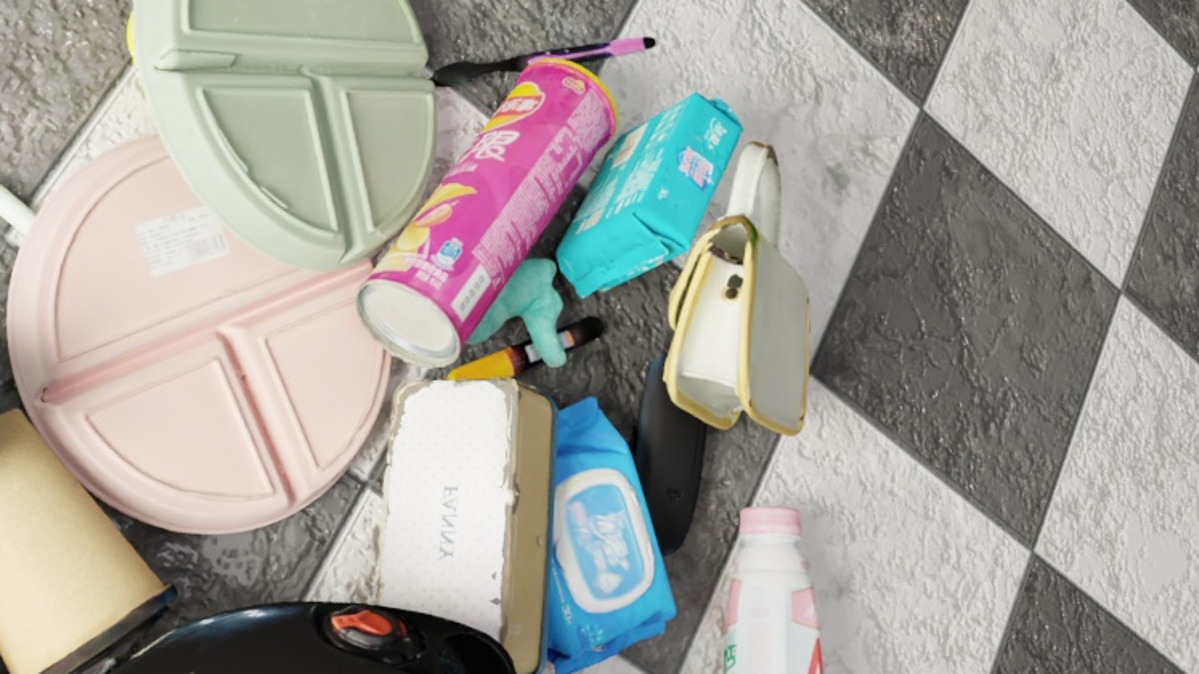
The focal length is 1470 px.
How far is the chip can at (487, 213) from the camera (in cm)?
89.0
